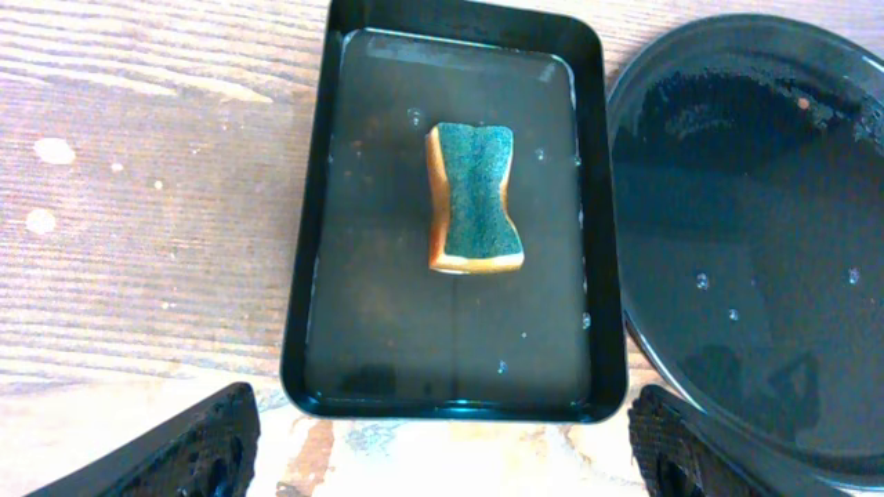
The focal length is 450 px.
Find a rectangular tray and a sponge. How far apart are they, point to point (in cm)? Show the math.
Rectangular tray: at (419, 343), depth ≈ 27.1 cm
Sponge: at (474, 235), depth ≈ 26.7 cm
Difference in the image plane ≈ 7.3 cm
Depth difference = 27.1 - 26.7 = 0.4 cm
Distance = √(difference in the image plane² + depth difference²) = √(7.3² + 0.4²) = 7.3 cm
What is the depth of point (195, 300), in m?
0.260
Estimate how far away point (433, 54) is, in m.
0.329
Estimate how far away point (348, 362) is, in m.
0.262
